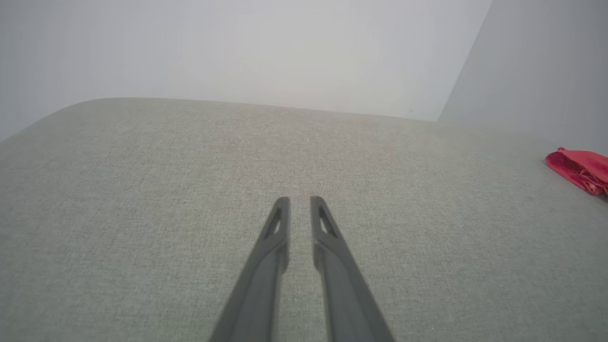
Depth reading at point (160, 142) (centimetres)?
30.2
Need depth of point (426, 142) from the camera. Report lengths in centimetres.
36.8
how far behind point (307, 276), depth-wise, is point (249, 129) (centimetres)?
16.9
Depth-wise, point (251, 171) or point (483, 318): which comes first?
point (483, 318)
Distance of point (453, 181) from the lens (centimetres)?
28.9
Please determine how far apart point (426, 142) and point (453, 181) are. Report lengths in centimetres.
9.7
